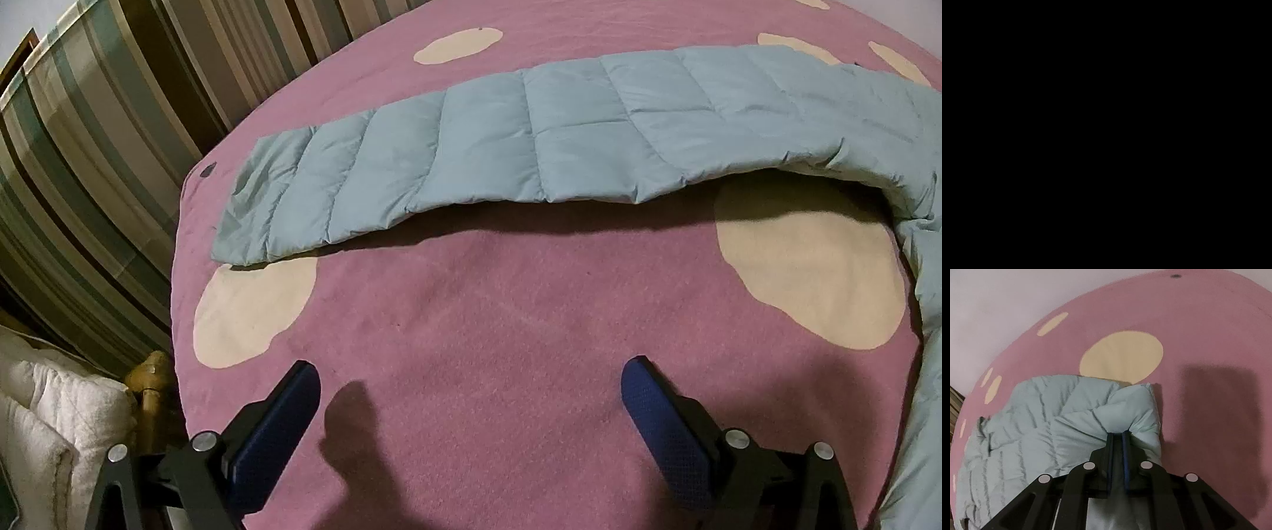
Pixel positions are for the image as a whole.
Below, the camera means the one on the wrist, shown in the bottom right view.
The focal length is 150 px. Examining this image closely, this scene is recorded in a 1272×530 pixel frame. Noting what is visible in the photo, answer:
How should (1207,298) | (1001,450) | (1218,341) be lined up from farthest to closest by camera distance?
(1207,298)
(1001,450)
(1218,341)

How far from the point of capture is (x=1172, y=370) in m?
0.152

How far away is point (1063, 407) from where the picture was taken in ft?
0.503

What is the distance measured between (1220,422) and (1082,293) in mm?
575

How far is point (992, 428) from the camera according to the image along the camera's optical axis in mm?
212

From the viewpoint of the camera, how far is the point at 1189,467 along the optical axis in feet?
0.327

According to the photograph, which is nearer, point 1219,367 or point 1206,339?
point 1219,367

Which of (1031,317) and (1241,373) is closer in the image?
(1241,373)

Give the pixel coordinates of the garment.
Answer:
[1040, 431]

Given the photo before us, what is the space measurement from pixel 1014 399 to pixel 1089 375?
0.439ft

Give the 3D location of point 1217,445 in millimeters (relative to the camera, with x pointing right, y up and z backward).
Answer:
(92, -40, -98)

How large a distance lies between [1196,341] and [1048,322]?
0.447 metres

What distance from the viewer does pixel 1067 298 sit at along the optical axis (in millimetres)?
443

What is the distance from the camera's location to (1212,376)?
0.423 ft

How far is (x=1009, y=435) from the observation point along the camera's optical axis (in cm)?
17.7

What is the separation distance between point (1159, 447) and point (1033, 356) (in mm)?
344

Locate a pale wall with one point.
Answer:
(997, 301)

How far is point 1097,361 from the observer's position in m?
0.208

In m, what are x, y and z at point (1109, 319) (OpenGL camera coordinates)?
(-0.004, 0.159, -0.260)
